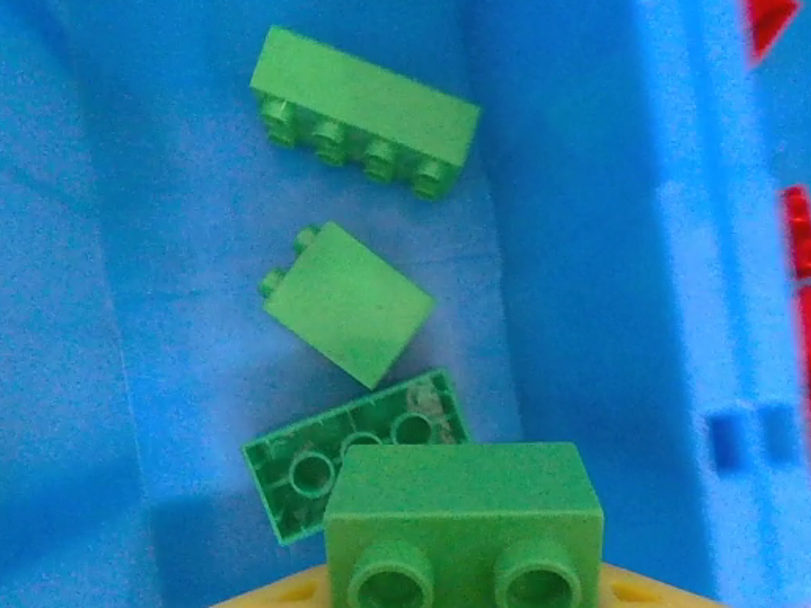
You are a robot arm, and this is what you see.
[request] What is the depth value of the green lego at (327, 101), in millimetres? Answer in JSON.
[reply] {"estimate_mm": 173}
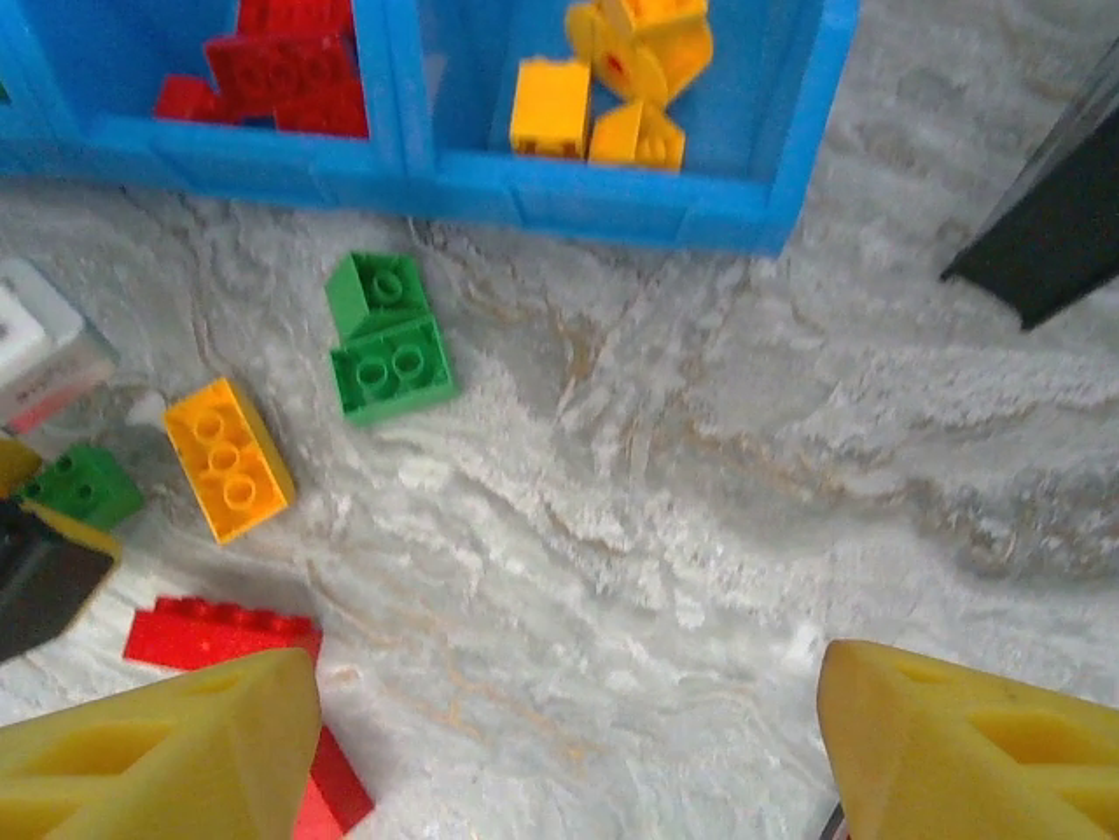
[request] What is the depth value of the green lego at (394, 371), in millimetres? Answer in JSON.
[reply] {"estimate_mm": 289}
